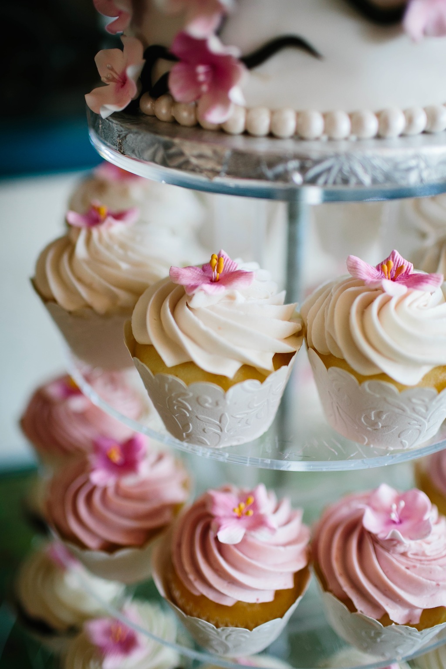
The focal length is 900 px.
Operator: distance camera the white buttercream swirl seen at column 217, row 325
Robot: 14.4 in
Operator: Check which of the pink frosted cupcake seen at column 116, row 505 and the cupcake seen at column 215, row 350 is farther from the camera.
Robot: the pink frosted cupcake
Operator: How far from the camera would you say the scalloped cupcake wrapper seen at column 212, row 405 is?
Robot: 14.6 in
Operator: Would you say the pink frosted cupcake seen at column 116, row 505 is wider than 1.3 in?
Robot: yes
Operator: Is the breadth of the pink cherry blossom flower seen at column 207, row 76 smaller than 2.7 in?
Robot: yes
